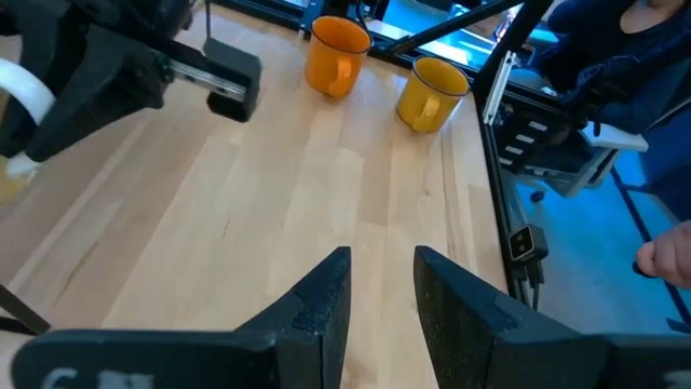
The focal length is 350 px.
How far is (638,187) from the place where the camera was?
2094 millimetres

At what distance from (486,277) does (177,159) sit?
0.459 m

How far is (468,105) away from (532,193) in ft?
3.836

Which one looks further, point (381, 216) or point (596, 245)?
point (596, 245)

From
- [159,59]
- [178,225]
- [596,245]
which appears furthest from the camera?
[596,245]

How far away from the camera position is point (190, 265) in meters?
0.390

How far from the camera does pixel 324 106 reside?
2.047 feet

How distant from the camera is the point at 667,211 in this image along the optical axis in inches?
80.50

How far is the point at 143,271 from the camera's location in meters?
0.371

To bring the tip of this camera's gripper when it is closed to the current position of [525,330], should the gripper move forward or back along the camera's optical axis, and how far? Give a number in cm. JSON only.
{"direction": "back", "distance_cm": 5.1}

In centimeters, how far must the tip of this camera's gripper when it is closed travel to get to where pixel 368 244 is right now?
36.8

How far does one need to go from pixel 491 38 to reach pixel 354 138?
443 mm

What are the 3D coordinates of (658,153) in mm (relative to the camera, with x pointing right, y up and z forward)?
(1868, 267, 2086)

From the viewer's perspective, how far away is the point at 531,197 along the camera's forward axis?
5.700ft

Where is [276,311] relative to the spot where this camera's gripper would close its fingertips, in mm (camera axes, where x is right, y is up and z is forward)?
(-23, -2, -45)

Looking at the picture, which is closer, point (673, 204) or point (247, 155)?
point (247, 155)

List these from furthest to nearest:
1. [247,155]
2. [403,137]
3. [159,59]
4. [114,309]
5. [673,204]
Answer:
1. [673,204]
2. [403,137]
3. [247,155]
4. [114,309]
5. [159,59]

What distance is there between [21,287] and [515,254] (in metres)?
0.583

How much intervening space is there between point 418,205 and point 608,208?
1897mm

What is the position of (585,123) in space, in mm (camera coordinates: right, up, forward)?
(568, 179, 829)

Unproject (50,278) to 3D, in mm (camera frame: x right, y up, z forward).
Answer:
(-296, -79, 343)

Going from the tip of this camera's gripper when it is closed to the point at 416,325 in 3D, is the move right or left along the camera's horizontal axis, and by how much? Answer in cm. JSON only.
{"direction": "right", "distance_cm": 7.2}

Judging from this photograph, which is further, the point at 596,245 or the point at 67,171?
the point at 596,245

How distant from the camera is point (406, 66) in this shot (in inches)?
30.64

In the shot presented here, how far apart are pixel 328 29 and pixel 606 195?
80.16 inches

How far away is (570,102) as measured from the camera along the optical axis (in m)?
0.818

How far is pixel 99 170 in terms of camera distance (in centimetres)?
42.7
